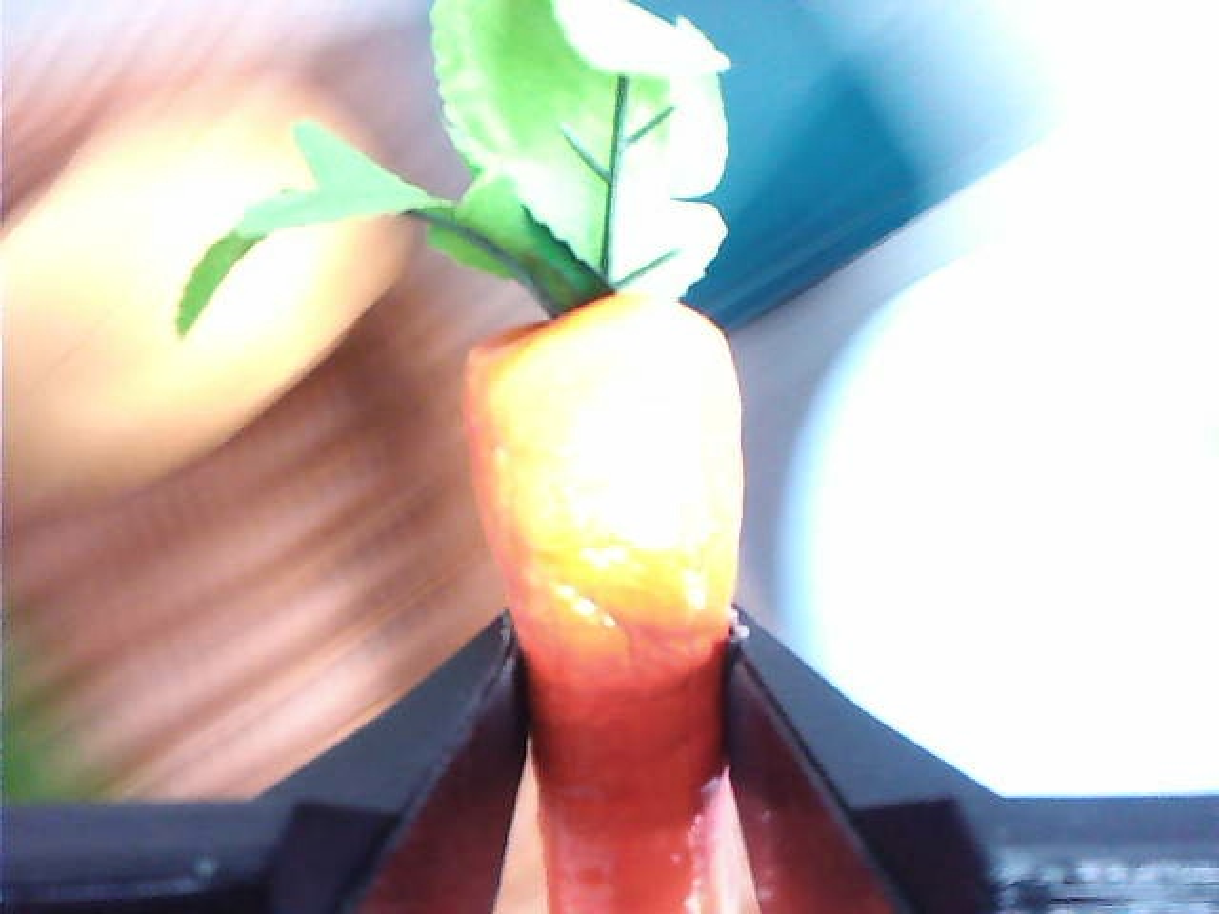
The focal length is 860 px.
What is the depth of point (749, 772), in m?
0.107
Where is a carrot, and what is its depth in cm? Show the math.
Position in the image: (602, 410)
Edge pixels: (511, 611), (729, 600)
Size in the image = √((729 - 511)² + (611 - 600)²) = 218 px
Actual size ≈ 2.8 cm
Depth = focal length × actual size / size in the image = 860 × 2.8 / 218 = 11.0 cm
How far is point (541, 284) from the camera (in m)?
0.108
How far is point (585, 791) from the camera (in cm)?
11.3
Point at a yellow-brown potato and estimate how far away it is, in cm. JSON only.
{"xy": [111, 400], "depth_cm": 20.0}
